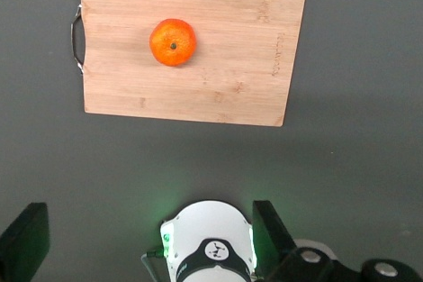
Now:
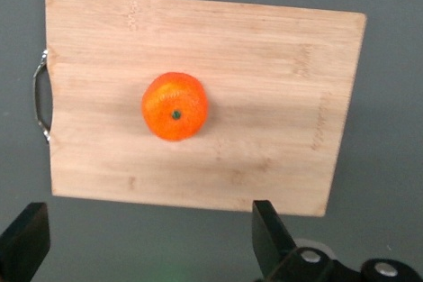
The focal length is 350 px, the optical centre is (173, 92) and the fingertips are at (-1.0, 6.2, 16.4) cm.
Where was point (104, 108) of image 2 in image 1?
[122, 46]
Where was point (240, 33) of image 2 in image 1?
out of view
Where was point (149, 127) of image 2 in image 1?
[155, 56]
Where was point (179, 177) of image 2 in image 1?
[177, 97]
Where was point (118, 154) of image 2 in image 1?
[132, 80]
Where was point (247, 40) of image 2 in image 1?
out of view
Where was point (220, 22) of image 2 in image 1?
out of view
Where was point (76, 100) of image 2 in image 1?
[102, 41]
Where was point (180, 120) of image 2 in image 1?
[176, 49]
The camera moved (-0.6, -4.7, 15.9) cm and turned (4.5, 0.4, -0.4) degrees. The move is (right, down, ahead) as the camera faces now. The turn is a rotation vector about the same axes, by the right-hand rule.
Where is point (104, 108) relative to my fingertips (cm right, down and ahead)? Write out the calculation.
In image 1: (122, 46)
Lens distortion: small
With the camera's turn undone = (122, 46) rotated by (-4.5, -0.4, 0.4) degrees = (120, 73)
Shift in y = 73 - 108 = -35 px
Pixels from centre = 73 - 92 = -19 px
Depth = (focal length * move down - pixels from centre * move ahead) / shift = (350 * (-4.7) - (-19) * 15.9) / (-35) = (-1645 - (-302.1)) / (-35) = -1342.9 / (-35) = 38.4 cm
Right of the camera = (x - centre x) * depth / focal length = (104 - 173) * 38.4 / 350 = -7.6 cm
Down from the camera = (y - centre y) * depth / focal length = (108 - 92) * 38.4 / 350 = 1.8 cm
From the fingertips = (right, down, depth) - fingertips = (-7.6, 1.8, 38.4) - (-1.0, 6.2, 16.4) = (-6.6, -4.4, 22.0) cm
Would closing now pinch that exact spot? no
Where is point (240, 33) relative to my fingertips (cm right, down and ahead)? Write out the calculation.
In image 1: out of view, so can't triangulate
Estimated depth ≈ 36.5 cm
Right of the camera = (x - centre x) * depth / focal length = (240 - 173) * 36.5 / 350 = 7.0 cm
Down from the camera = (y - centre y) * depth / focal length = (33 - 92) * 36.5 / 350 = -6.2 cm
From the fingertips = (right, down, depth) - fingertips = (7.0, -6.2, 36.5) - (-1.0, 6.2, 16.4) = (8.0, -12.4, 20.1) cm
Would closing now pinch that exact spot? no
